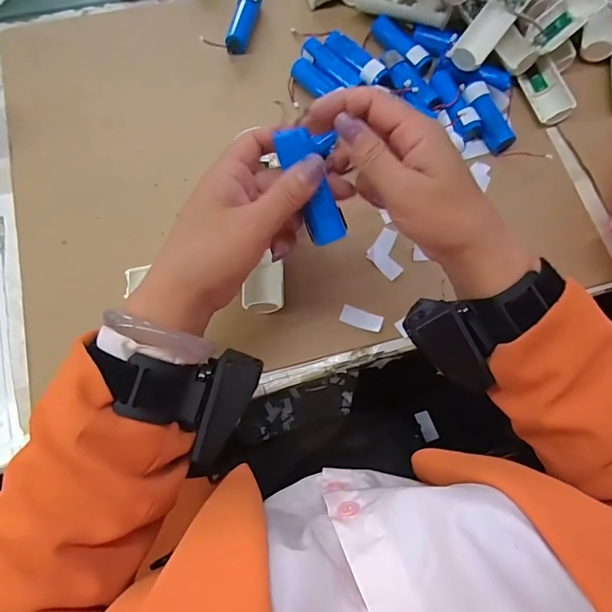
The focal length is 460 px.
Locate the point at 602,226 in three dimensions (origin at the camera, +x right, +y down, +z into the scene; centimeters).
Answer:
(27.1, -7.3, 42.3)

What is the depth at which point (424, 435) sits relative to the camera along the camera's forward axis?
1.687ft

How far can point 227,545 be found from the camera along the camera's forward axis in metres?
0.222

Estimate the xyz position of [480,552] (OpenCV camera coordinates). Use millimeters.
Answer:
(76, 107, 201)

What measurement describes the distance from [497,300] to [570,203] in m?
0.223

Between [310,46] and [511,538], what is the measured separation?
0.449m

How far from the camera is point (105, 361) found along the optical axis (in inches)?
9.96

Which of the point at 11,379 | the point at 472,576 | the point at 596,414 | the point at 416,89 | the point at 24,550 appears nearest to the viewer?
the point at 472,576

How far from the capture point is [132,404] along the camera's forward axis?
9.96 inches

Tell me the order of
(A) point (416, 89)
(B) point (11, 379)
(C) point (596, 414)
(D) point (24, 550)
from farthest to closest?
(A) point (416, 89), (B) point (11, 379), (C) point (596, 414), (D) point (24, 550)

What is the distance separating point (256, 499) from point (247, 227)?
166mm

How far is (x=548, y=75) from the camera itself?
1.508 feet

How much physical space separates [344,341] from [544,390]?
0.153 meters

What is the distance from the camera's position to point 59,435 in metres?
0.240

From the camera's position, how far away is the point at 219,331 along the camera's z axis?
0.370m

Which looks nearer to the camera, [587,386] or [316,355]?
[587,386]

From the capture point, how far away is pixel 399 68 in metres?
0.450

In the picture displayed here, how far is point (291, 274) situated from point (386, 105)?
0.526 feet

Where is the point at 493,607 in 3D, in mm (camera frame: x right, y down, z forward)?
(73, 118, 182)

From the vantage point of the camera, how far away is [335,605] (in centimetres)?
20.8

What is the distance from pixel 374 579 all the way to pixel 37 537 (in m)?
0.171

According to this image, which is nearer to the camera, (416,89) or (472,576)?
(472,576)

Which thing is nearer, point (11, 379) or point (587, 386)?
point (587, 386)
